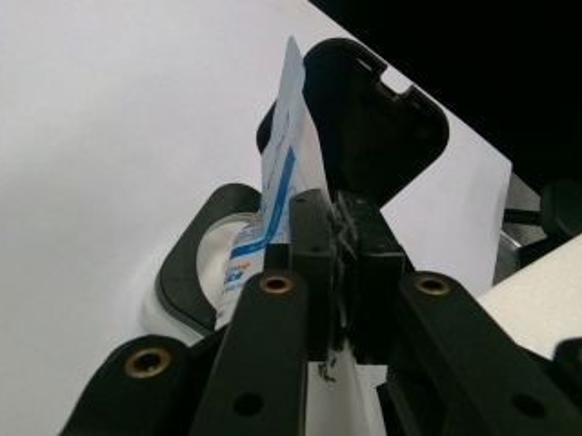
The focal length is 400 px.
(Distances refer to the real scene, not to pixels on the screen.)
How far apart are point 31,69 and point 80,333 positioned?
7.16 inches

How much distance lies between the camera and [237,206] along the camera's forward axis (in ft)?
0.641

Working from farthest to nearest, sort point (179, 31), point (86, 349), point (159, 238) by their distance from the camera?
point (179, 31)
point (159, 238)
point (86, 349)

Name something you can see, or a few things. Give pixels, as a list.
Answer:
- pouch [282,171]

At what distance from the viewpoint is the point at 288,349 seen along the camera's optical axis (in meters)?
0.060

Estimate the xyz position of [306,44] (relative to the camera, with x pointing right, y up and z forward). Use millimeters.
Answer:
(16, 177, 402)

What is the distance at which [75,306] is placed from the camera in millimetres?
219

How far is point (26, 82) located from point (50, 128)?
38 millimetres

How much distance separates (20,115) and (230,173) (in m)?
0.140

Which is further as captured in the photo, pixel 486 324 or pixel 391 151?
pixel 391 151

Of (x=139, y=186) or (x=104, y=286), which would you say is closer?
(x=104, y=286)

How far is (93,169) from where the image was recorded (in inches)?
10.05

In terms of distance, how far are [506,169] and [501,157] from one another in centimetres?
1.7

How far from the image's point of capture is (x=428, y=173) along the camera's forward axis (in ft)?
1.316

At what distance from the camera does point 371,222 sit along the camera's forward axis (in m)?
0.096

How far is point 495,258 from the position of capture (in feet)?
1.291

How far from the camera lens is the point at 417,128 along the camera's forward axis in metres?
0.168

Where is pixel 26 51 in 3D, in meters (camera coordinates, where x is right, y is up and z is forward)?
(-0.182, 0.115, 0.269)
